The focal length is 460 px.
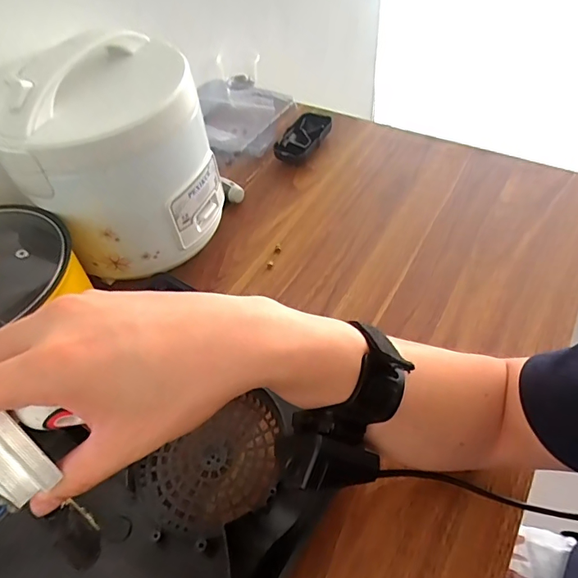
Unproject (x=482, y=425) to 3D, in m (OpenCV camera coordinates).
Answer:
(0.133, 0.093, 0.318)

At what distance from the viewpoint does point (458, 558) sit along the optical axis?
0.353m

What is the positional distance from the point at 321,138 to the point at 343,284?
29.1 cm

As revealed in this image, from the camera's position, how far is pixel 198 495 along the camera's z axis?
381mm

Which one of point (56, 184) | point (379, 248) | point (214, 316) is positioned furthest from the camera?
point (379, 248)

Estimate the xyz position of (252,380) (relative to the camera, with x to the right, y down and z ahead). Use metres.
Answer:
(-0.018, 0.045, 0.227)

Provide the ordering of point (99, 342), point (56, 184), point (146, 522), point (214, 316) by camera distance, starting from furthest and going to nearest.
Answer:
point (56, 184) > point (146, 522) > point (214, 316) > point (99, 342)

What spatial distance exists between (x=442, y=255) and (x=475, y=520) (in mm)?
284

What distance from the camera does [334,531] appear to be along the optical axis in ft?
1.212

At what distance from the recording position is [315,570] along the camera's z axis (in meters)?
0.355

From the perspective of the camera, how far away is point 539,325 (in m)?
0.484

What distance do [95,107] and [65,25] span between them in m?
0.478

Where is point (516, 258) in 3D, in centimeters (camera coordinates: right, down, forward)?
(26.1, -3.5, 53.1)

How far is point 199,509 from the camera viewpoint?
37.3cm

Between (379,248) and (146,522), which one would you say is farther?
(379,248)

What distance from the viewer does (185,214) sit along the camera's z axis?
1.640 ft

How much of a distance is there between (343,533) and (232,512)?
0.090 m

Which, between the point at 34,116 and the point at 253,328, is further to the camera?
the point at 34,116

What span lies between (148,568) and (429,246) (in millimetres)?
426

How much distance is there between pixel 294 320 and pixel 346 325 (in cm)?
4.5

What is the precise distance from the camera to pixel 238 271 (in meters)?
0.562

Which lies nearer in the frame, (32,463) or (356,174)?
(32,463)

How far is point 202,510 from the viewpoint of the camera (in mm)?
373
